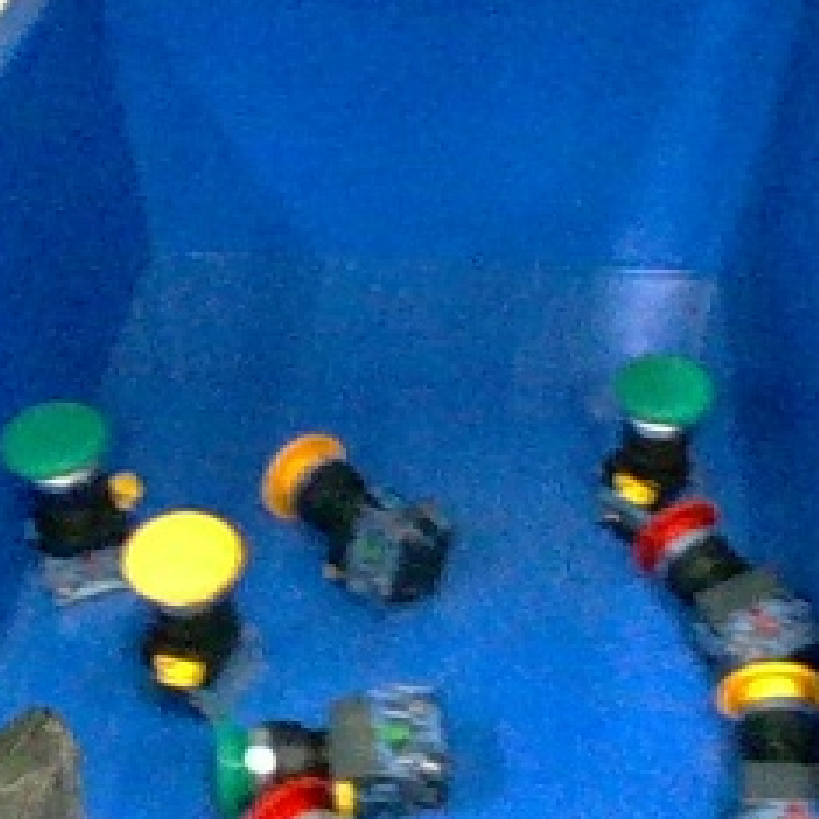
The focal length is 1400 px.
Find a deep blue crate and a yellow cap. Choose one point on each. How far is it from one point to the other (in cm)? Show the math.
Deep blue crate: pixel (250, 190), depth ≈ 74.7 cm
Yellow cap: pixel (180, 558), depth ≈ 49.8 cm
Offset across the image ≈ 18.0 cm
Depth offset = 74.7 - 49.8 = 24.9 cm
Distance = √(offset across the image² + depth offset²) = √(18.0² + 24.9²) = 30.7 cm
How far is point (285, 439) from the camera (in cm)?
64.1
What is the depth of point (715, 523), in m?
0.596
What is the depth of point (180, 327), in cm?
70.9
